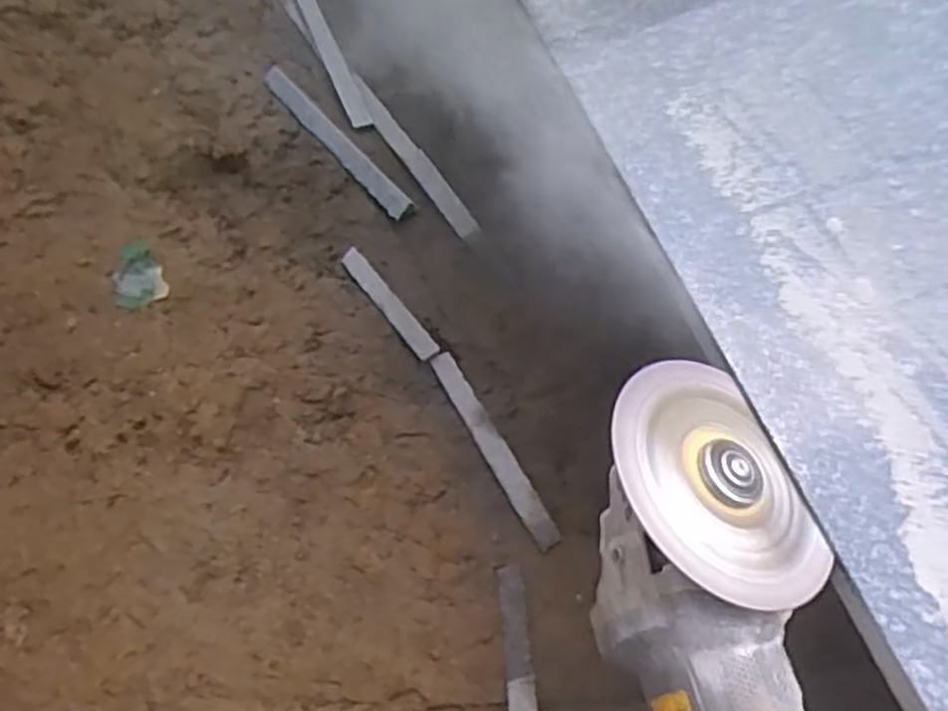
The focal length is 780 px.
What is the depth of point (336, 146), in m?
0.693
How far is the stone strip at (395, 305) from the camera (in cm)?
63.5
